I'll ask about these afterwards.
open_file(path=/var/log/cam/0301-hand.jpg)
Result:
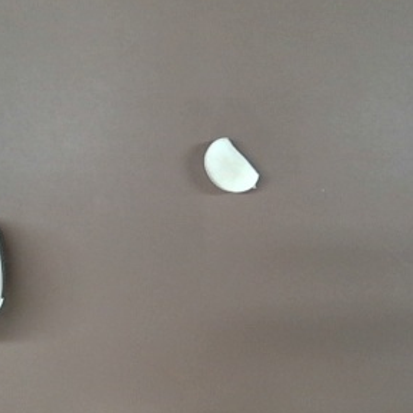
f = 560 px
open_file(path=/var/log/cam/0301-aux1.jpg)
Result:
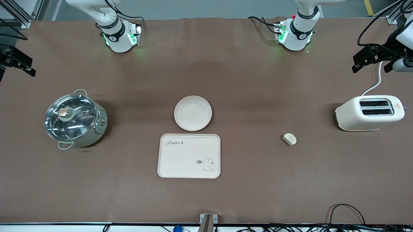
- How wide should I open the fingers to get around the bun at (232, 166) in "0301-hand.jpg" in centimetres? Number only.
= 4.2
